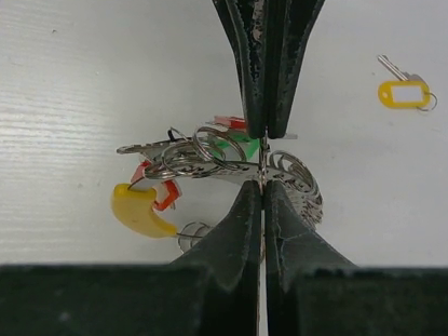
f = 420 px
camera to the red tag near (162, 194) distance pls
Reply in plain English.

The z-distance from the camera to the red tag near (162, 194) is 18.2 cm.

Of the pale yellow tag near (405, 93) and the long yellow tag near (135, 210), which is a longer way from the camera? Reply in plain English.

Depth comparison of the pale yellow tag near (405, 93) and the long yellow tag near (135, 210): the farther is the pale yellow tag.

At what distance from the camera does the green tag near (239, 146) appear? Reply in plain English.

The green tag near (239, 146) has a depth from the camera of 15.7 cm.

Give me the direct distance from the red tag near (162, 194) to point (275, 266). Reply in plain English.

Measured point to point, the red tag near (162, 194) and point (275, 266) are 11.0 cm apart.

What's the range from the camera to point (123, 44)? Reply in plain English.

The depth of point (123, 44) is 27.9 cm.

Is the distance from the camera to point (314, 14) greater than the distance to point (275, 266)? Answer yes or no.

Yes.

Identify the one closer to the camera: point (335, 22) or point (89, 117). Reply in plain English.

Of point (89, 117) and point (335, 22), the one nearer the lens is point (89, 117).

How much distance separates the camera from point (2, 246)? Reply in plain English.

The picture puts point (2, 246) at a depth of 24.1 cm.

